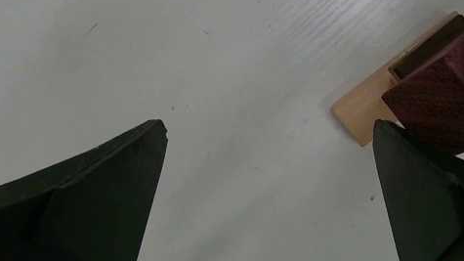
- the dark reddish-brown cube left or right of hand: right
